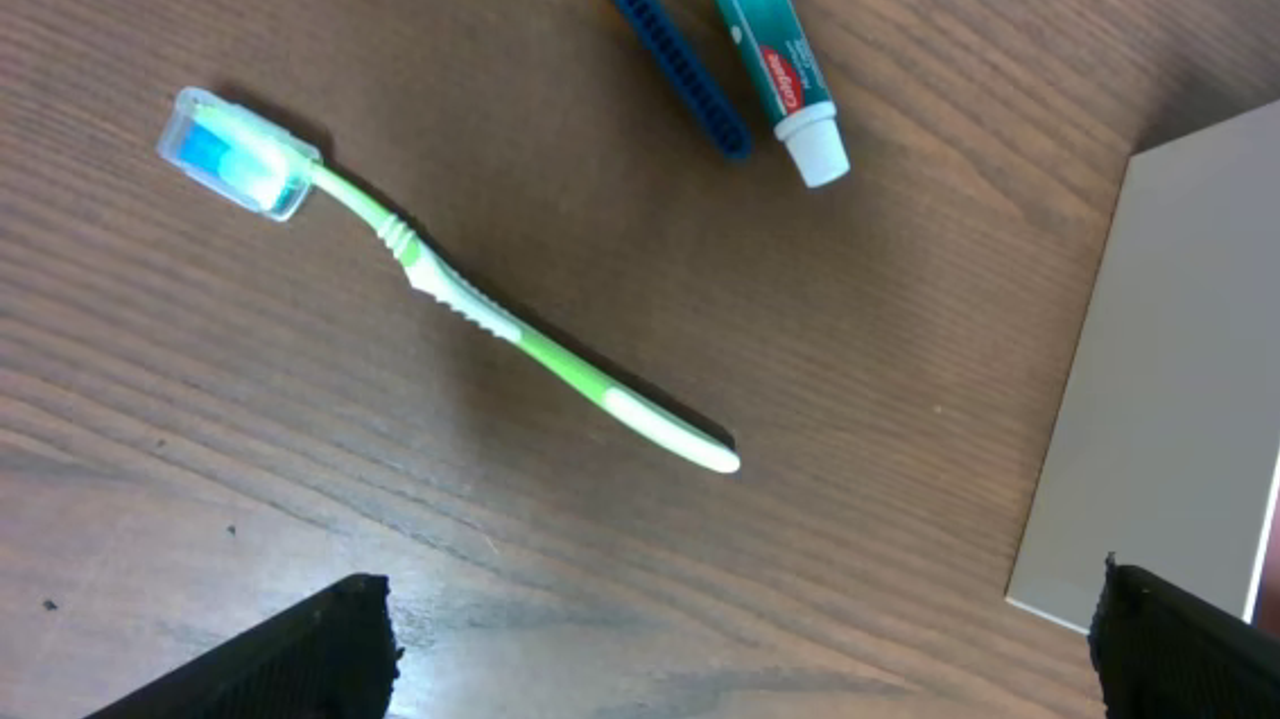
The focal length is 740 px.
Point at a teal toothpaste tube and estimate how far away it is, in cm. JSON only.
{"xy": [822, 145], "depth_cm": 24.4}
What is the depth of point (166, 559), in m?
0.20
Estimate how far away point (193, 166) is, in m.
0.20
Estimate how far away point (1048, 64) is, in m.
0.30
